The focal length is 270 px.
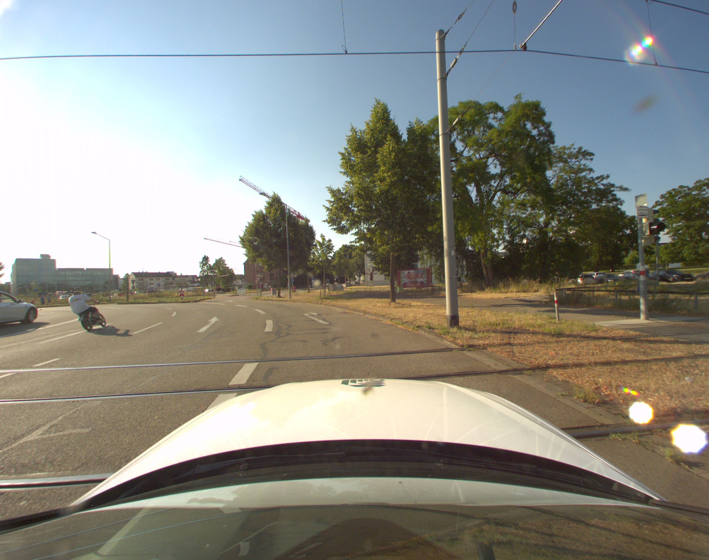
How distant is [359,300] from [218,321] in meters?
11.6

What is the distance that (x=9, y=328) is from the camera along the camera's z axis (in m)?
11.5

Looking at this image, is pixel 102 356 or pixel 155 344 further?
pixel 155 344

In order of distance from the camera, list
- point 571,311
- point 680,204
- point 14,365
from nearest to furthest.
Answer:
1. point 14,365
2. point 571,311
3. point 680,204

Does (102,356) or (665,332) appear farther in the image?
(665,332)

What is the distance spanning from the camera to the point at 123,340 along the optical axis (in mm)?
7989

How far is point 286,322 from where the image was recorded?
430 inches

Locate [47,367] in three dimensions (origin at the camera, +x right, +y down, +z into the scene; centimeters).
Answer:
(-630, 178, 535)

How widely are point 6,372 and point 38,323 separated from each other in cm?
1225

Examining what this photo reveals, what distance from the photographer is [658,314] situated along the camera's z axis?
9319mm

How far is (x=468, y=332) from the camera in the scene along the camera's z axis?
6.78 metres

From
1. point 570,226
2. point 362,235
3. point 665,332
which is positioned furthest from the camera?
point 570,226

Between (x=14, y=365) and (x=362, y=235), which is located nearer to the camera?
(x=14, y=365)

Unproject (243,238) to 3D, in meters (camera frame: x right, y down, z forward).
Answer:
(-13.46, -4.51, 30.65)

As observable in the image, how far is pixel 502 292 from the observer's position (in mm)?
19103

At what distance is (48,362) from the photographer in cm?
568

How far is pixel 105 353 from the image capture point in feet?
20.8

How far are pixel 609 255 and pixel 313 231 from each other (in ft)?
227

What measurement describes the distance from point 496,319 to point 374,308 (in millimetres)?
6338

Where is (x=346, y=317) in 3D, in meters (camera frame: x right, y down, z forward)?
(-0.56, 1.73, 11.83)

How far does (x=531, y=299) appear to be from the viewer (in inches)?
621

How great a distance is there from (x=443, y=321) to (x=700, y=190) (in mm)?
66667

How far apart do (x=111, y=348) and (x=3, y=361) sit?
174 cm
